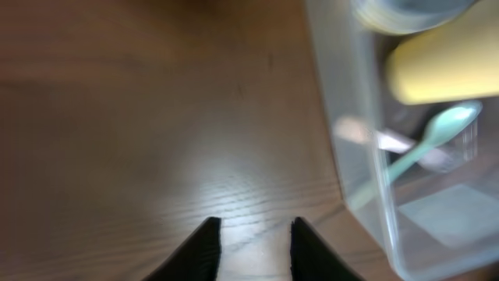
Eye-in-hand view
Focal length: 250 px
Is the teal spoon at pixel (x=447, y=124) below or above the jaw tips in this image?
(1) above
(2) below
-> 1
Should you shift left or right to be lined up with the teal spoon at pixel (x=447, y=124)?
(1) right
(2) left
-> 1
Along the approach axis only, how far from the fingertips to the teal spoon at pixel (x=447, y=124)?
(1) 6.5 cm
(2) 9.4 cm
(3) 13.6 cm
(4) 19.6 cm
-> 4
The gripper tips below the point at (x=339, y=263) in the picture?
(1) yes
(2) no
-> 2
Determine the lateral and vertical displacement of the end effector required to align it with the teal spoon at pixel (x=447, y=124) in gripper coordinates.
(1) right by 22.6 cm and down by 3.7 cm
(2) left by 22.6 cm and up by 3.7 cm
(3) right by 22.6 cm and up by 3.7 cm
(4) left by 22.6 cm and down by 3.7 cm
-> 1
